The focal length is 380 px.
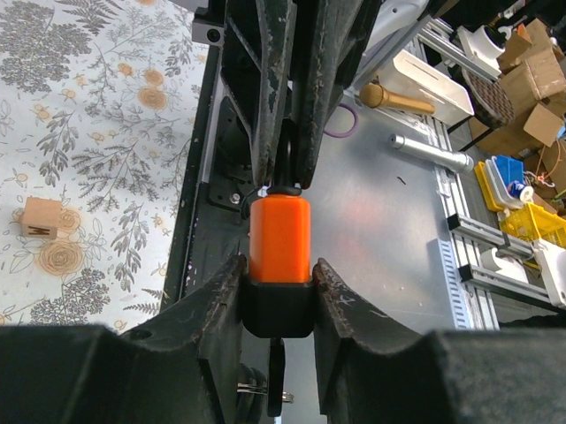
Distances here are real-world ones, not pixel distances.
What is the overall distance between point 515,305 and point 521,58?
313.2 centimetres

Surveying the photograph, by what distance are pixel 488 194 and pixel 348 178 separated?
92.22 inches

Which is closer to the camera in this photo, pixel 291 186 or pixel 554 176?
pixel 291 186

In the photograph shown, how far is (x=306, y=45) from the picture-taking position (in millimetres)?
119

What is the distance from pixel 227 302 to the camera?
9.8 centimetres

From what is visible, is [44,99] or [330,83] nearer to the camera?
[330,83]

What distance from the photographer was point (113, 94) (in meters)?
0.51

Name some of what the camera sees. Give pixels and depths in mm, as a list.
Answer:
- thin dark key (287, 187): 119 mm
- orange padlock (279, 238): 114 mm
- wooden block (41, 216): 365 mm

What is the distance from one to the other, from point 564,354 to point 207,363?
52 mm

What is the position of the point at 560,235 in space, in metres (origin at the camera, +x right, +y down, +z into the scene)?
(1.913, 0.162, 2.593)

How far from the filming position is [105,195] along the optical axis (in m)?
0.44

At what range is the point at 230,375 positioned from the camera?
94 mm

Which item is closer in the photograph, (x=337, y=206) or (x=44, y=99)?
(x=44, y=99)

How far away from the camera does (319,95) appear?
114 mm

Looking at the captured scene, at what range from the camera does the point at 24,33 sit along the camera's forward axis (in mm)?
481

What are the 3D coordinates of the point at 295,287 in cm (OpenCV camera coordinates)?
(0.4, 2.2, 11.0)

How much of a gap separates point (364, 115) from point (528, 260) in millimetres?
495

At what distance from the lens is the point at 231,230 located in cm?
49.8
